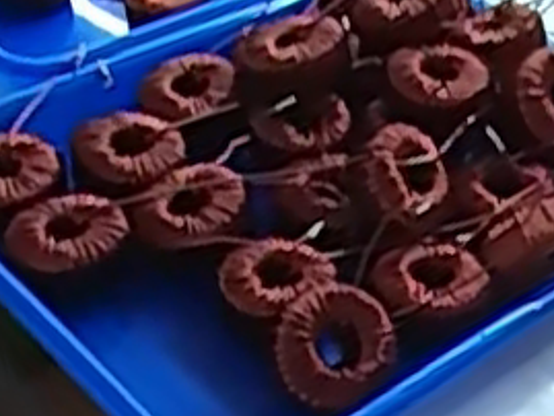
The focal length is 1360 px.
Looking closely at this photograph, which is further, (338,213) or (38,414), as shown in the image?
(38,414)

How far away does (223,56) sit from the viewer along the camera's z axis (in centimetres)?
67.5

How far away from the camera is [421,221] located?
0.568 metres

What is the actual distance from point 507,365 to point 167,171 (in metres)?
0.172

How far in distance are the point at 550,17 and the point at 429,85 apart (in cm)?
10.4

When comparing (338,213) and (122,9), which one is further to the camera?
(122,9)

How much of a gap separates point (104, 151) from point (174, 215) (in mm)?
54

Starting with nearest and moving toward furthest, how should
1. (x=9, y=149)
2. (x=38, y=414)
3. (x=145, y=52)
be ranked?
1. (x=9, y=149)
2. (x=145, y=52)
3. (x=38, y=414)

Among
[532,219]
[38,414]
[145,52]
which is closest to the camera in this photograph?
[532,219]

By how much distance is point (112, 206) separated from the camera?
585 millimetres

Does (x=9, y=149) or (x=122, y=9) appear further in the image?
(x=122, y=9)

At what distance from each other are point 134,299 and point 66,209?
0.051m

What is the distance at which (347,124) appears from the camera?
2.117ft

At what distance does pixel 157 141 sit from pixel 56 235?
3.19 inches

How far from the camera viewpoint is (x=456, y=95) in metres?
0.628

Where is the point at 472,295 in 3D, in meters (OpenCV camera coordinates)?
(0.081, 0.036, 0.559)

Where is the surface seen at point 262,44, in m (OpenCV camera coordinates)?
(-0.007, -0.075, 0.625)

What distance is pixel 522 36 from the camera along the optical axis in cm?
66.6

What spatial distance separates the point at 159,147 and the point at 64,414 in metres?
0.799

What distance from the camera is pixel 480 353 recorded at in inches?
21.40

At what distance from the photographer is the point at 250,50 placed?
64.2 centimetres

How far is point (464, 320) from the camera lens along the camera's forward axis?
1.815 feet

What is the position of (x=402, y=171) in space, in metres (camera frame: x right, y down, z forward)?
(0.054, -0.016, 0.582)
